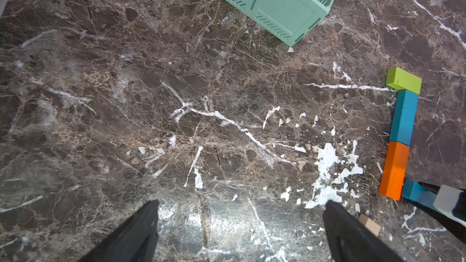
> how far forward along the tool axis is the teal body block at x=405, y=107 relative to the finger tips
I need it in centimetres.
21.4 centimetres
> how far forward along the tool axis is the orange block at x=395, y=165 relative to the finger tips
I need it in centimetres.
16.1 centimetres
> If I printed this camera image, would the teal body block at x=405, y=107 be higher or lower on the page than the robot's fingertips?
higher
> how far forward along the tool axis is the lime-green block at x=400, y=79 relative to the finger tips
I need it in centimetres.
23.6 centimetres
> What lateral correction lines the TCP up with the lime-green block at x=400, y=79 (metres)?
right by 0.283 metres
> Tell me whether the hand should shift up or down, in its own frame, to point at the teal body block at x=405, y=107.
down
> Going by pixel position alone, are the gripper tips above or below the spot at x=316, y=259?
above
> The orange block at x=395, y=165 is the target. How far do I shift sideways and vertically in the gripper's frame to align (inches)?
right by 10.3 inches and down by 4.7 inches
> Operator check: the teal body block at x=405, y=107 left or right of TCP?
right
